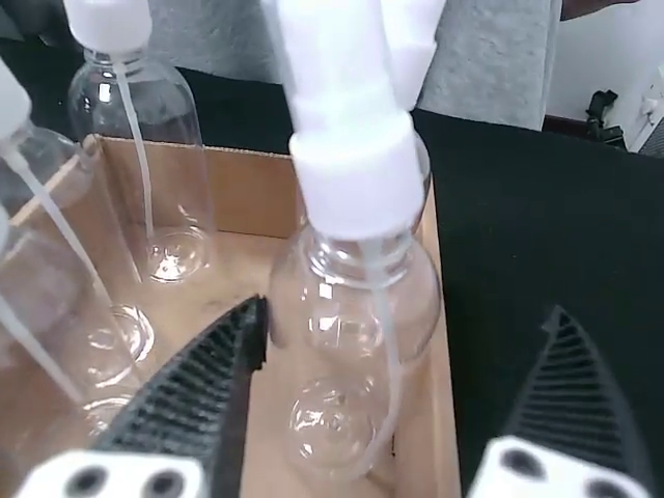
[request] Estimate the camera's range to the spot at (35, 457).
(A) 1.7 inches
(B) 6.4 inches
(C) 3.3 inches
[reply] (B)
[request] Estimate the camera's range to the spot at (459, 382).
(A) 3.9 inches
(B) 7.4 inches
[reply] (B)
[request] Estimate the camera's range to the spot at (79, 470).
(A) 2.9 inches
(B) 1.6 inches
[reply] (A)
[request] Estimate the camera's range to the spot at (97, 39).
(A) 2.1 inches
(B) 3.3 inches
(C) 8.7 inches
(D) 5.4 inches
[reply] (D)
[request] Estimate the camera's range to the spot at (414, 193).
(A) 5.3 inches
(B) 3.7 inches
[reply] (B)
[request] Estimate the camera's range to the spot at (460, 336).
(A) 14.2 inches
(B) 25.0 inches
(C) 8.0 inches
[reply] (C)
